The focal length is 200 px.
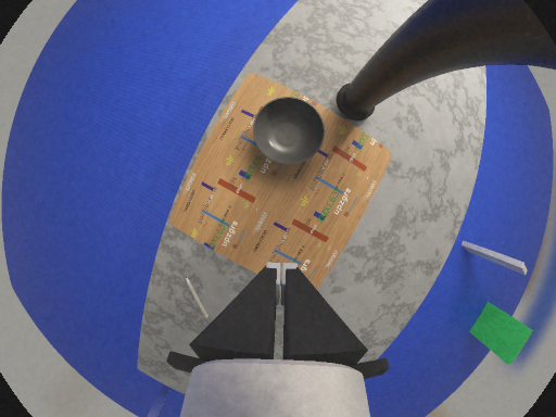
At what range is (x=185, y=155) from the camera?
1.01 m

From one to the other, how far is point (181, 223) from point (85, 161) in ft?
4.69

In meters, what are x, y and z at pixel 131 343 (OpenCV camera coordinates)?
(-1.318, 1.220, 1.173)

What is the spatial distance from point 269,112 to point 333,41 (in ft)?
0.92

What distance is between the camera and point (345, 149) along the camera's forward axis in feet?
1.32

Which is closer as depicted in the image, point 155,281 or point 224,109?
point 224,109

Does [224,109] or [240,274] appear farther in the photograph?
[240,274]

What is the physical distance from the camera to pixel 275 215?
1.372 feet

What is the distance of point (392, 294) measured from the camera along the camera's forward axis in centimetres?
44.7

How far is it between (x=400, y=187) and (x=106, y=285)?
6.259 ft

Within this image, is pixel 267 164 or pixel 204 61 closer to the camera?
pixel 267 164

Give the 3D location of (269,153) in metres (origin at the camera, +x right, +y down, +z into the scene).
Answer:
(-0.016, -0.106, 0.379)

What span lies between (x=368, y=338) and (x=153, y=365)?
2.482 ft

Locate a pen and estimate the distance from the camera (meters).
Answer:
(197, 298), 0.432 meters

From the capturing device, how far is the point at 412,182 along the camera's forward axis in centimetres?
41.3

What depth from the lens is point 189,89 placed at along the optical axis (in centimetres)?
96.1

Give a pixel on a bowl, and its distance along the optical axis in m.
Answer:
(289, 130), 0.394 m

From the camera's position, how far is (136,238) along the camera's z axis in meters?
1.06

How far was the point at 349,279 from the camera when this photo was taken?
0.44 metres
